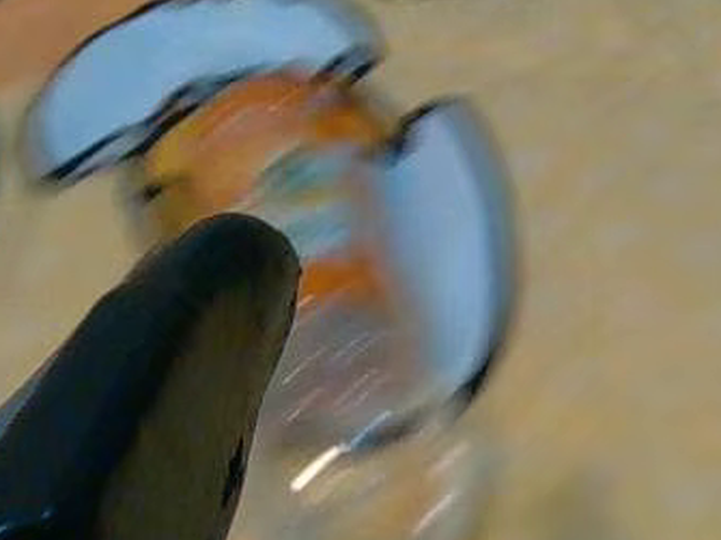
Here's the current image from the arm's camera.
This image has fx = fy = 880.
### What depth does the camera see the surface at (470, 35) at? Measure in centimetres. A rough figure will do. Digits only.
34

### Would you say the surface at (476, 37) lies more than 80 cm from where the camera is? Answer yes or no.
No

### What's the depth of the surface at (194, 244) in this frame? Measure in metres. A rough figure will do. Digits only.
0.09

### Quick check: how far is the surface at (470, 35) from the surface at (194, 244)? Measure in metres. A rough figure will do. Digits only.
0.26

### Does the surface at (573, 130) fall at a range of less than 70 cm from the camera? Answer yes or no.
Yes

